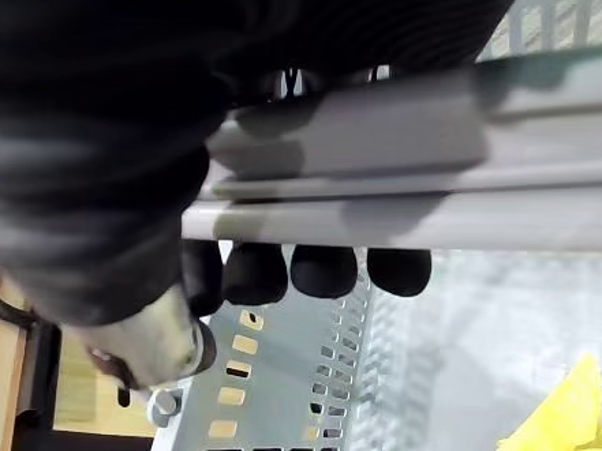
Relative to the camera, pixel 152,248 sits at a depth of 6.0 centimeters.
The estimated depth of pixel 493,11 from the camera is 7.2 centimeters.
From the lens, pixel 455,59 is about 8.0 centimeters away.
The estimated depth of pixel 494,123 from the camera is 6.6 centimeters.
